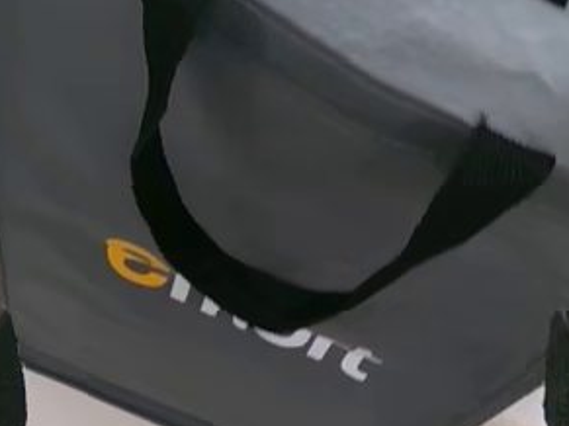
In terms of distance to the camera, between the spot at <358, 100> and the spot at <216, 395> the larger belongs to the spot at <216, 395>.
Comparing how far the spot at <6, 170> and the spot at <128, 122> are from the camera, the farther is the spot at <6, 170>.
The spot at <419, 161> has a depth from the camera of 260mm.
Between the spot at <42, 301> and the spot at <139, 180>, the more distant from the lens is the spot at <42, 301>.
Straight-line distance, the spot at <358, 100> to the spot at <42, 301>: 294mm.
